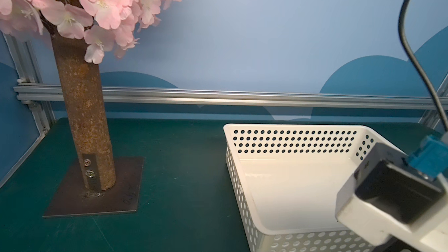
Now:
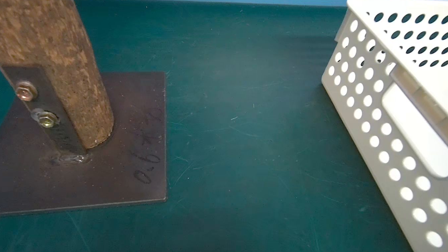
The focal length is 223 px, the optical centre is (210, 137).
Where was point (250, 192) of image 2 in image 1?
[175, 208]
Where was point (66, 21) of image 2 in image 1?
[105, 139]
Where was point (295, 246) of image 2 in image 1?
[191, 229]
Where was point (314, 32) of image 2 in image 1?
hidden
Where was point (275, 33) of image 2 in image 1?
[209, 136]
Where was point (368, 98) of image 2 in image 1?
[232, 165]
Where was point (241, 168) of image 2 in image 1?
[174, 199]
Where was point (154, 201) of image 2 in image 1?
[130, 212]
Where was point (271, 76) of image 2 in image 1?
[200, 158]
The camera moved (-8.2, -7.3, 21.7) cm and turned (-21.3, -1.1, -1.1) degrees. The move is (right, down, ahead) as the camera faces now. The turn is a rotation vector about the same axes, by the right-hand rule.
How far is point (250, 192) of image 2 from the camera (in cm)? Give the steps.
In image 1: (175, 208)
Lens distortion: small, but non-square pixels can throw off triangulation
Depth by eye ≈ 17.5 cm
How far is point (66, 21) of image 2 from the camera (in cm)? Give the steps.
In image 1: (105, 139)
Lens distortion: small, but non-square pixels can throw off triangulation
Depth by eye ≈ 11.7 cm
